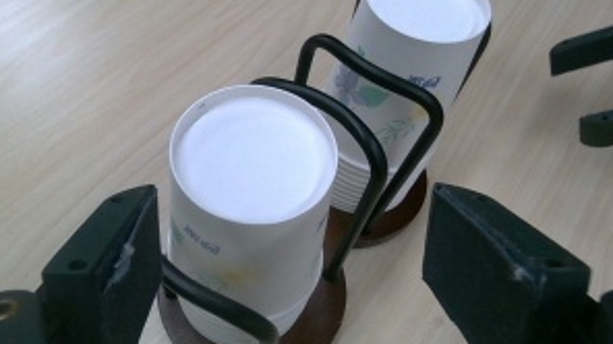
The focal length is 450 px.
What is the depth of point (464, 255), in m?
0.084
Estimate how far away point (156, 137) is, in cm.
31.8
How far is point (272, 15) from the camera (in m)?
0.389
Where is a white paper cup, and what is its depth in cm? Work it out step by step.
Pixel: (255, 154)
Edges: (173, 194), (326, 217)
Span in pixels = √((326 − 173)² + (217 − 194)²) = 155 px
True span ≈ 5.2 cm
Distance from the camera = focal length × true span / span in pixels = 450 × 5.2 / 155 = 15.1 cm
